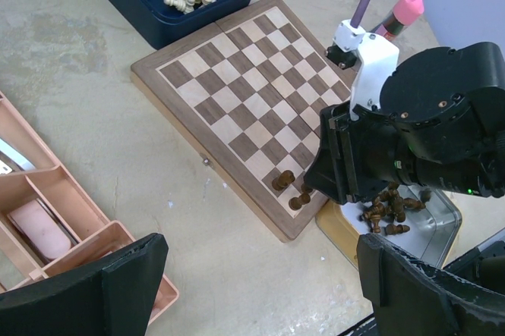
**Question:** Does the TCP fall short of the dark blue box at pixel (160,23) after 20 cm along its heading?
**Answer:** Yes.

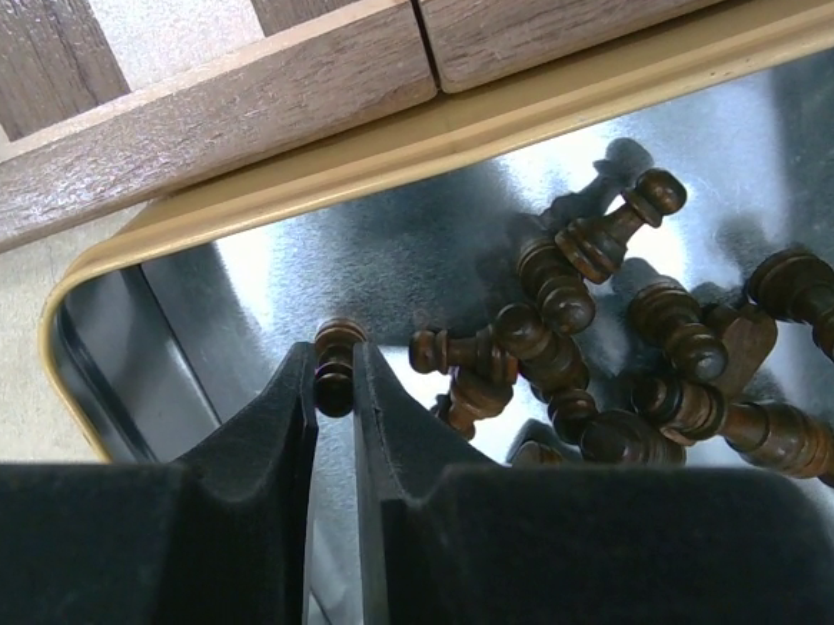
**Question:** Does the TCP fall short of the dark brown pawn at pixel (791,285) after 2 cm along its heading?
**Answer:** No.

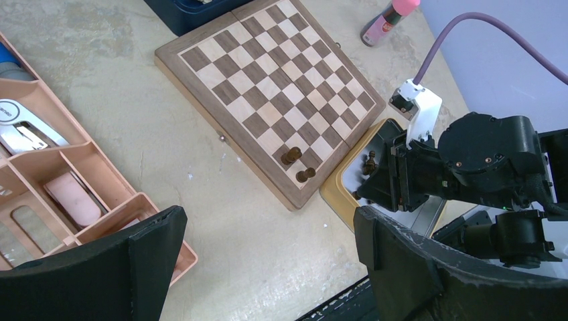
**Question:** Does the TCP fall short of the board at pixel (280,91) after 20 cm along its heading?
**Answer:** Yes.

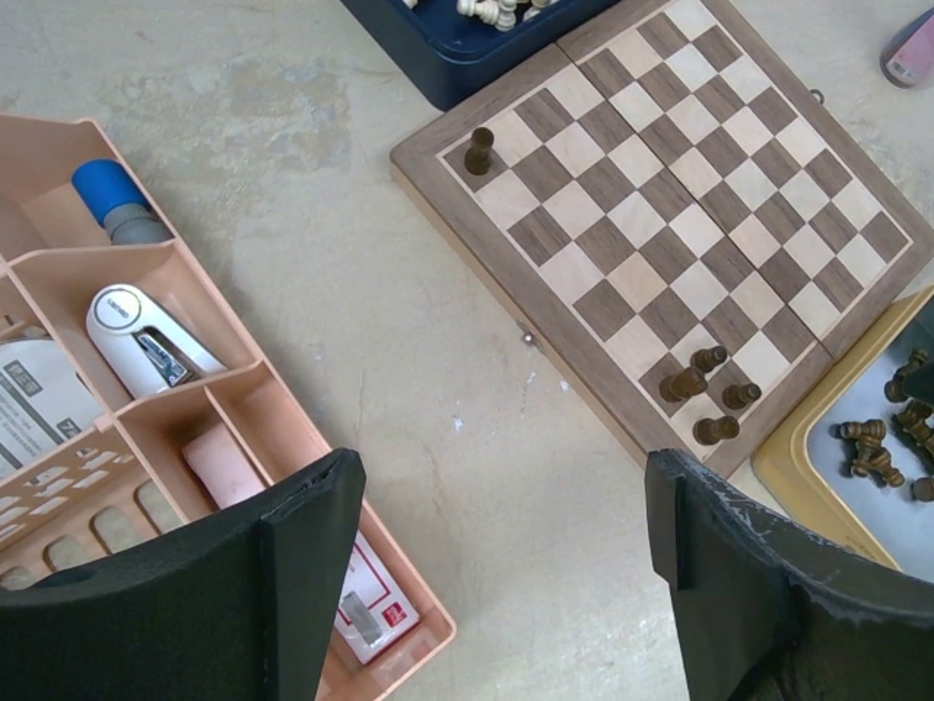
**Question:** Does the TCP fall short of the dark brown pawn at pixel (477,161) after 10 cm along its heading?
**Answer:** Yes.

